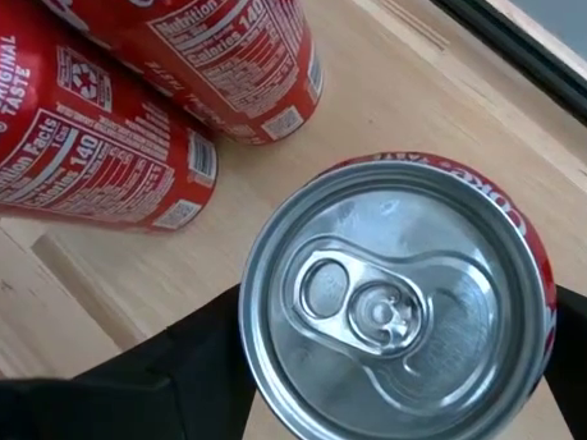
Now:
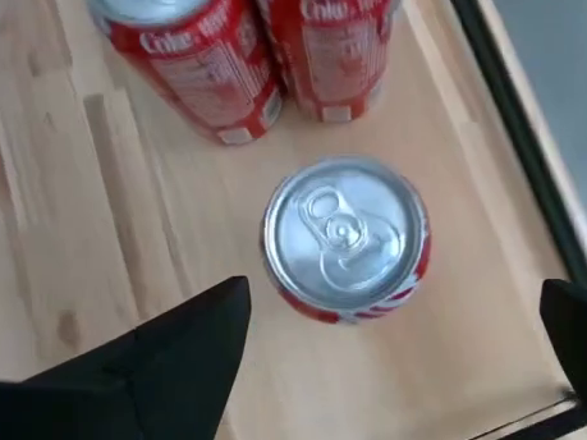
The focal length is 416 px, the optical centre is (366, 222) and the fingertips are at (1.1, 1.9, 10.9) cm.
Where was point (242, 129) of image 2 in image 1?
[179, 204]
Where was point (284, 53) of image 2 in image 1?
[162, 80]
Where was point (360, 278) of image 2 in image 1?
[453, 377]
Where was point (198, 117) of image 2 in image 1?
[109, 221]
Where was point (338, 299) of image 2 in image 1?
[431, 437]
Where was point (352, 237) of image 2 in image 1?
[403, 318]
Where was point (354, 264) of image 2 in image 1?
[429, 358]
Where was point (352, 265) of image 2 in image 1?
[426, 363]
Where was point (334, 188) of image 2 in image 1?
[327, 249]
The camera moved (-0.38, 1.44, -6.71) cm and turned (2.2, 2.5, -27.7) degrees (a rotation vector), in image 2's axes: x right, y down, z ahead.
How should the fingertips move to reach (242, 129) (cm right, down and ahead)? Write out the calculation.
Same point in image 1: (179, 204)
Lens distortion: small
Without the rotation = (179, 204) rotated by (-2.2, -2.5, 27.7) degrees = (185, 129)
Disparity in x = 185 - 242 = -57 px
Pixels from centre = 185 - 366 = -181 px
Depth = (focal length * move right - pixels from centre * move ahead) / disparity = (416 * (-0.38) - (-181) * (-6.71)) / (-57) = (-158.08 - 1214.51) / (-57) = -1372.59 / (-57) = 24.1 cm
Right of the camera = (x - centre x) * depth / focal length = (242 - 366) * 24.1 / 416 = -7.2 cm
Down from the camera = (y - centre y) * depth / focal length = (129 - 222) * 24.1 / 416 = -5.4 cm
From the fingertips = (right, down, depth) - fingertips = (-7.2, -5.4, 24.1) - (1.1, 1.9, 10.9) = (-8.3, -7.3, 13.2) cm
Would closing now pinch that exact spot? no
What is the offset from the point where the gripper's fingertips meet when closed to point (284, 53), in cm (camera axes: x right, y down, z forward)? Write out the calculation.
Same point in image 1: (162, 80)
Lens distortion: small
Without the rotation = (162, 80) rotated by (-2.2, -2.5, 27.7) degrees = (230, 12)
Disparity in x = 230 - 284 = -54 px
Pixels from centre = 230 - 366 = -136 px
Depth = (focal length * move right - pixels from centre * move ahead) / disparity = (416 * (-0.38) - (-136) * (-6.71)) / (-54) = (-158.08 - 912.56) / (-54) = -1070.64 / (-54) = 19.8 cm
Right of the camera = (x - centre x) * depth / focal length = (284 - 366) * 19.8 / 416 = -3.9 cm
Down from the camera = (y - centre y) * depth / focal length = (53 - 222) * 19.8 / 416 = -8.0 cm
From the fingertips = (right, down, depth) - fingertips = (-3.9, -8.0, 19.8) - (1.1, 1.9, 10.9) = (-5.0, -9.9, 8.9) cm
Would closing now pinch that exact spot? no
